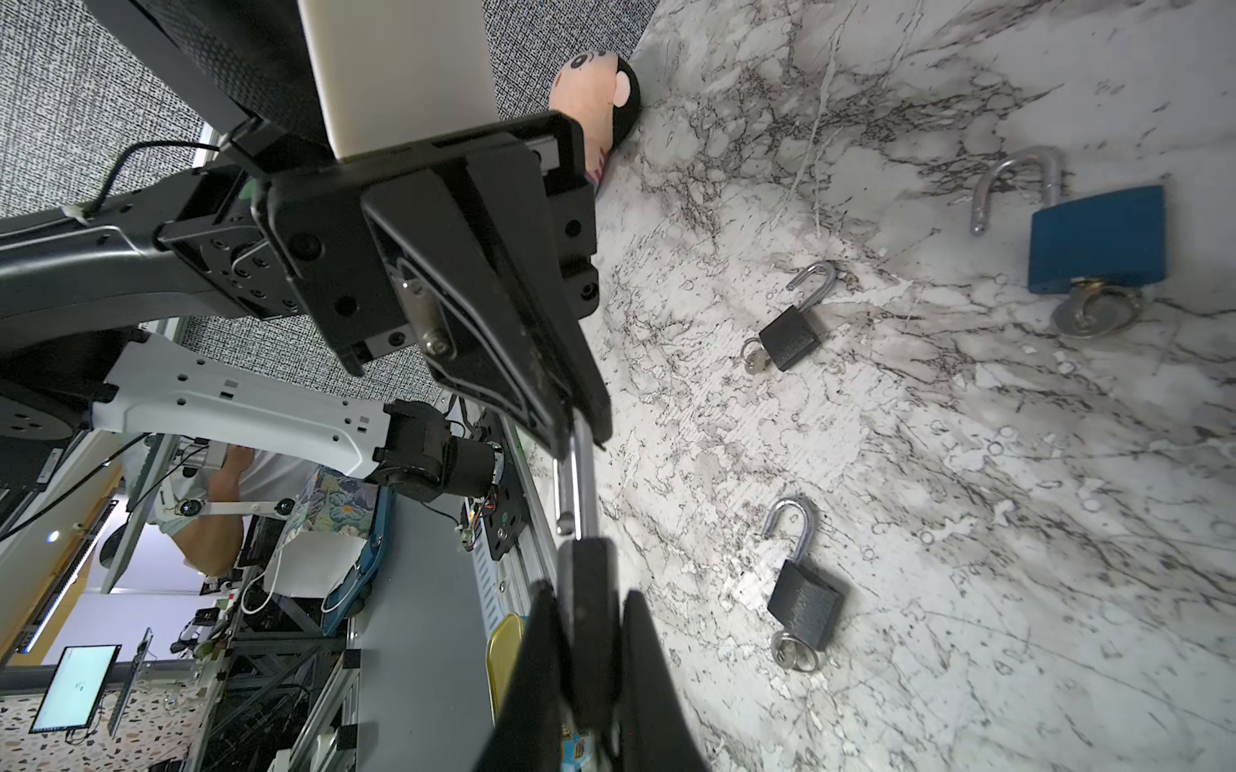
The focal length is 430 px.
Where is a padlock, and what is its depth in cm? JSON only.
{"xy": [787, 339], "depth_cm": 27.0}
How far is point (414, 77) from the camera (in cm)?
11.5
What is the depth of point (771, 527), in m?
0.254
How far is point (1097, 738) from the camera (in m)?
0.148
